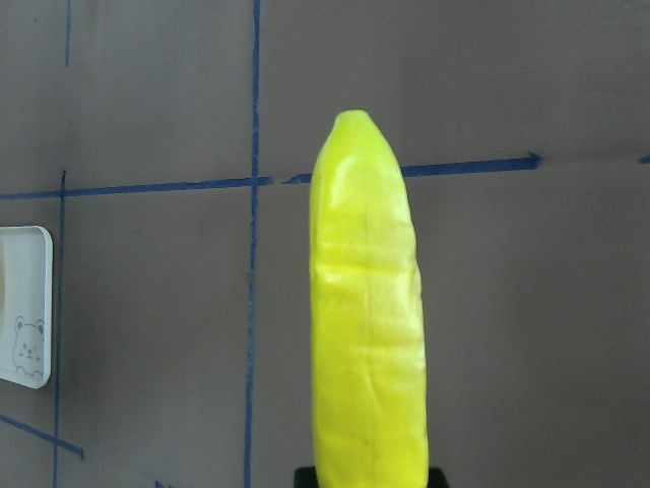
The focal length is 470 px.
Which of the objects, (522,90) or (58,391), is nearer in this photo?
(522,90)

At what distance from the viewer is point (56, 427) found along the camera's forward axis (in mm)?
754

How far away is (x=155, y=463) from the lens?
2.066 ft

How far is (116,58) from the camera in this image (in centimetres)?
69.6

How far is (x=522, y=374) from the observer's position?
0.40 m

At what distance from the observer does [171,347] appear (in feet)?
2.03

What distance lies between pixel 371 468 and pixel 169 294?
55.6 centimetres

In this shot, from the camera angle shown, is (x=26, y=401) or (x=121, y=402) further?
(x=26, y=401)

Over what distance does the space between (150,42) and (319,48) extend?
0.29 metres

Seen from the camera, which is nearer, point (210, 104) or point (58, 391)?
point (210, 104)

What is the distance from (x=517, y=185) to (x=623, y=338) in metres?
0.14

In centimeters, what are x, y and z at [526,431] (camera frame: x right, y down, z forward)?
(16.8, 15.9, 39.5)

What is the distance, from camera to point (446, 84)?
0.44 metres

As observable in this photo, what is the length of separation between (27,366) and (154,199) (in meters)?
0.42

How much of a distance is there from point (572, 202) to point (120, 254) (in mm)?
582

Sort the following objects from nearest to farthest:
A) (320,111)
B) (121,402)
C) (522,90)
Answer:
(522,90) < (320,111) < (121,402)

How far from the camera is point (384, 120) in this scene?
0.47m

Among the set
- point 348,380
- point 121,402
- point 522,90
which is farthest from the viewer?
point 121,402

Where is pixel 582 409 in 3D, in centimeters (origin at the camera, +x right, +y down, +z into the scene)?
(20.4, 13.3, 37.4)

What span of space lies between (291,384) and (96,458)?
0.39 metres

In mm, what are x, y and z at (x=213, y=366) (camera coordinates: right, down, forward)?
(-139, 153, 579)

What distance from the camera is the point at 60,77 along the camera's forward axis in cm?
77.3

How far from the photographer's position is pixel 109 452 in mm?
682
